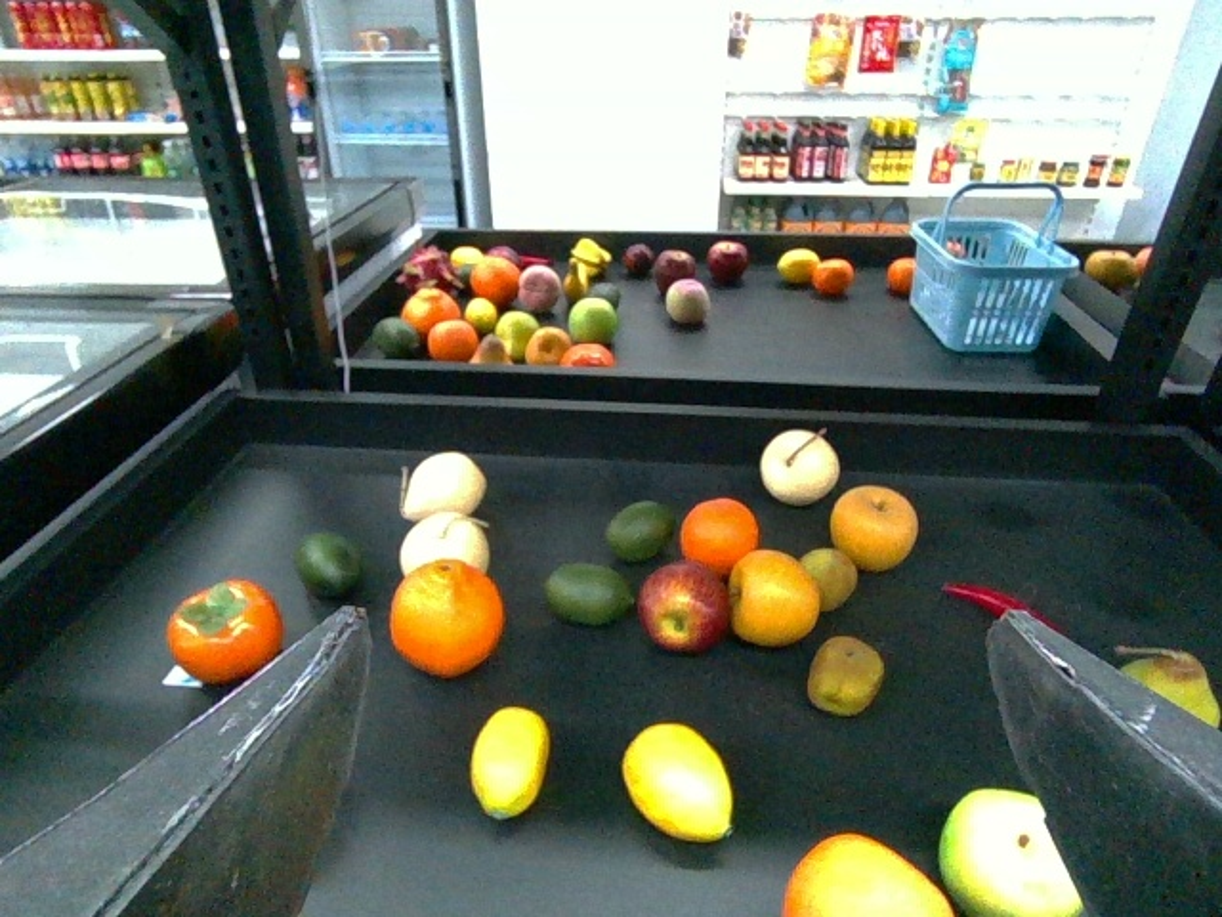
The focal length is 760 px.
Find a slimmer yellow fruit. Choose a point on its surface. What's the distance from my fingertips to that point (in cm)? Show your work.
Where the fingertips would meet: pixel (671, 638), depth ≈ 10.0 cm
Slimmer yellow fruit: pixel (510, 759), depth ≈ 55.0 cm
Forward = object depth − fingertip depth = 55.0 − 10.0 = 45.0 cm
Right of the fingertips ≈ -8.1 cm
Down from the fingertips ≈ 18.9 cm
Distance = √(forward² + right² + down²) = √(45.0² + (-8.1)² + 18.9²) = 49.5 cm
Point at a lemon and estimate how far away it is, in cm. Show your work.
Pixel: (678, 780)
Opposite edges: (658, 725), (697, 843)
Size in pixels = √((697 − 658)² + (843 − 725)²) = 124 px
Physical size ≈ 8.4 cm
Depth = focal length × physical size ÷ size in pixels = 760 × 8.4 ÷ 124 = 51.5 cm
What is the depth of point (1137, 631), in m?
0.724
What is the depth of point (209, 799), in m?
0.067
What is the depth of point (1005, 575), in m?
0.792
